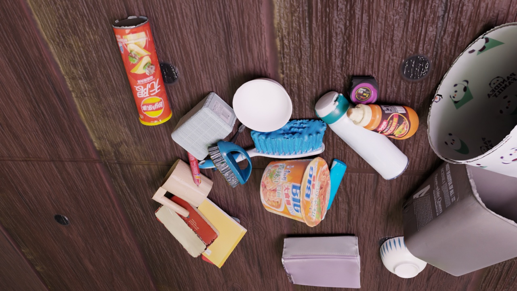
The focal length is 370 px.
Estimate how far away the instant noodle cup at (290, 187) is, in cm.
82.6
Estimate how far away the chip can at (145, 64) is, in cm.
76.2
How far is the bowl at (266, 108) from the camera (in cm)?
75.1
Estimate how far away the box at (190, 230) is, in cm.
99.2
